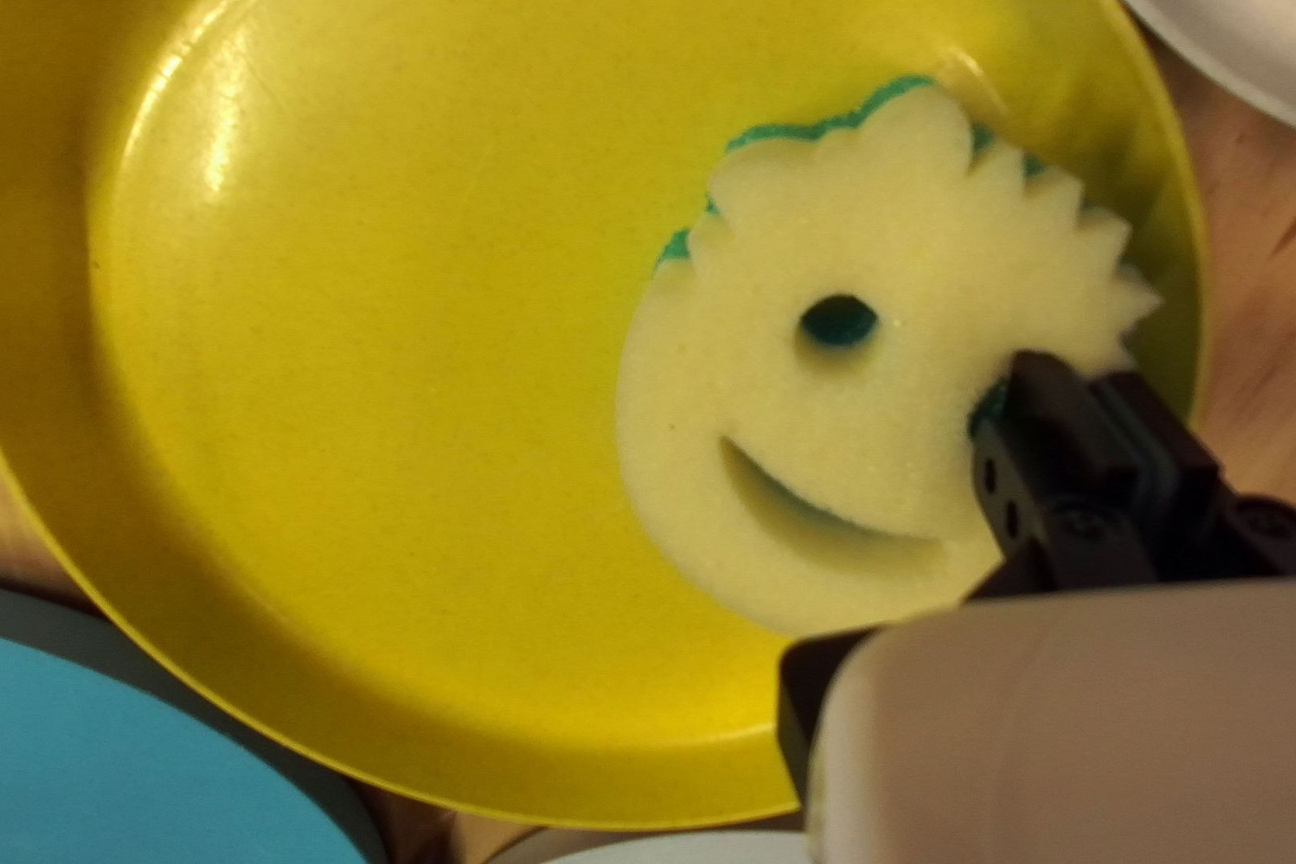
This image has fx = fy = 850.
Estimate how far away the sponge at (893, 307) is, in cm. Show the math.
Physical size ~ 9.7 cm
Opposite edges: (707, 593), (1002, 141)
Apparent size = sqrt((1002 - 707)**2 + (593 - 141)**2) = 540 px
Depth = focal length * physical size / apparent size = 850 * 9.7 / 540 = 15.3 cm
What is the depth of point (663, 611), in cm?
23.0
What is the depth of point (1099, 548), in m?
0.106
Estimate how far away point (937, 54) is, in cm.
15.9
